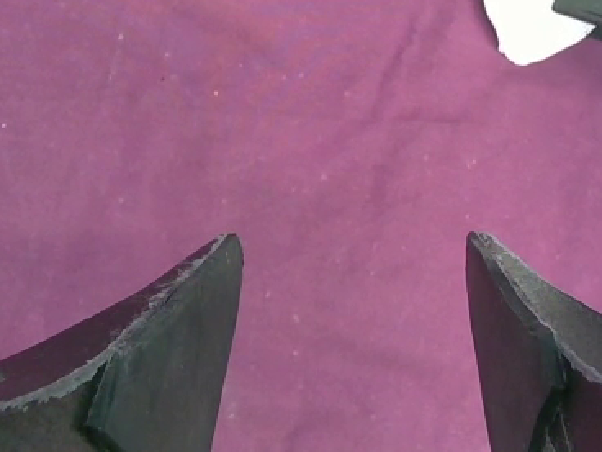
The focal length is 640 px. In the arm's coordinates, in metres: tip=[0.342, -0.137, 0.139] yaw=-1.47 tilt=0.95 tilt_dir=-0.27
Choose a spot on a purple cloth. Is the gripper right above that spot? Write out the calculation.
Purple cloth: at (170, 5)
Going straight down, the gripper lands at: (227, 202)
Error right in the image ≈ -0.023 m
Error up in the image ≈ 0.077 m
Image right, in the arm's axes = (cos(yaw), sin(yaw)) = (cos(-1.47), sin(-1.47)) = (0.101, -0.995)
Image up, in the arm's axes = (-sin(yaw), cos(yaw)) = (0.995, 0.101)
Move = error right · image right + error up · image up = -0.023 · (0.101, -0.995) + 0.077 · (0.995, 0.101) = (0.074, 0.031) m
Target = tip + move = (0.342, -0.137) + (0.074, 0.031) = (0.416, -0.106) m
Length of the move = √(0.074² + 0.031²) = 0.080 m
Lined up (within 0.02 m)? 0.080 ≥ 0.02, so no
